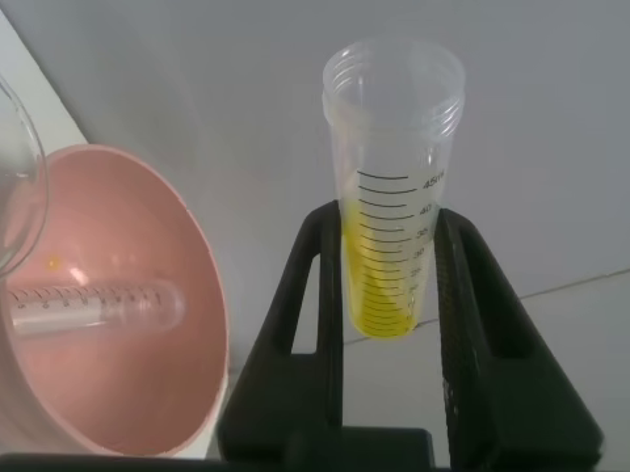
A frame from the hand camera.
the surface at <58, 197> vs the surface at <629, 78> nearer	The surface at <58, 197>
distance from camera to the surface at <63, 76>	12 inches
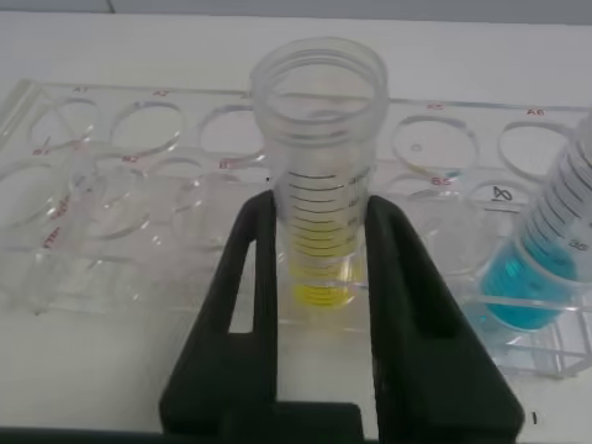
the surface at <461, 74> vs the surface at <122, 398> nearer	The surface at <122, 398>
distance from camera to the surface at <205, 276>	8 inches
